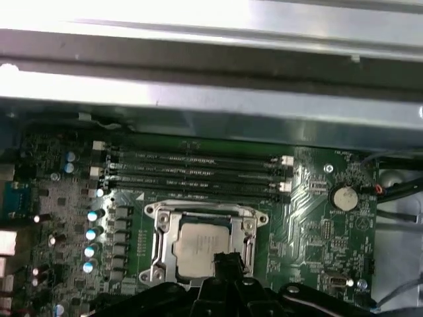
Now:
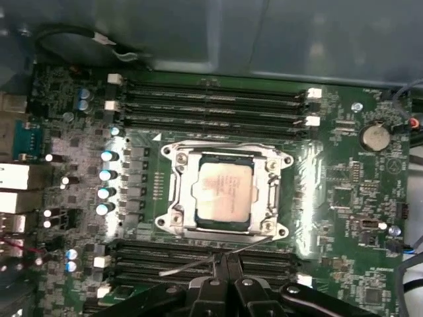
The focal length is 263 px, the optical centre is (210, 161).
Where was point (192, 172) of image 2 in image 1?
[173, 231]
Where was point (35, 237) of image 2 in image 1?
[24, 292]
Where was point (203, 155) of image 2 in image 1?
[183, 215]
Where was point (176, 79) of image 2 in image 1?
[158, 141]
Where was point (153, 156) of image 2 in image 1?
[136, 214]
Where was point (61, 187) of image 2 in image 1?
[49, 245]
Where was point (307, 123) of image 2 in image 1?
[281, 186]
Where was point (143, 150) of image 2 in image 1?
[127, 210]
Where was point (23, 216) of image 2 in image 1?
[12, 276]
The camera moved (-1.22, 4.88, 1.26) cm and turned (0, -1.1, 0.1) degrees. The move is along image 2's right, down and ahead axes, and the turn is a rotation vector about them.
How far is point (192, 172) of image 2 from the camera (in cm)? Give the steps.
In image 1: (173, 231)
Lens distortion: small
With the camera's turn undone = (173, 231) rotated by (0, 1.1, -0.1) degrees = (178, 231)
Shift in y = 231 - 172 = 59 px
Pixels from centre = 231 - 161 = 70 px
Depth = (focal length * move down - pixels from centre * move ahead) / shift = (263 * 4.88 - 70 * 1.26) / 59 = (1283.44 - 88.2) / 59 = 1195.24 / 59 = 20.3 cm
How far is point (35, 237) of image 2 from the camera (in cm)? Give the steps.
In image 1: (24, 292)
Lens distortion: small
With the camera's turn undone = (24, 292) rotated by (0, 1.1, -0.1) degrees = (32, 291)
Shift in y = 291 - 237 = 54 px
Pixels from centre = 291 - 161 = 130 px
Depth = (focal length * move down - pixels from centre * move ahead) / shift = (263 * 4.88 - 130 * 1.26) / 54 = (1283.44 - 163.8) / 54 = 1119.64 / 54 = 20.7 cm
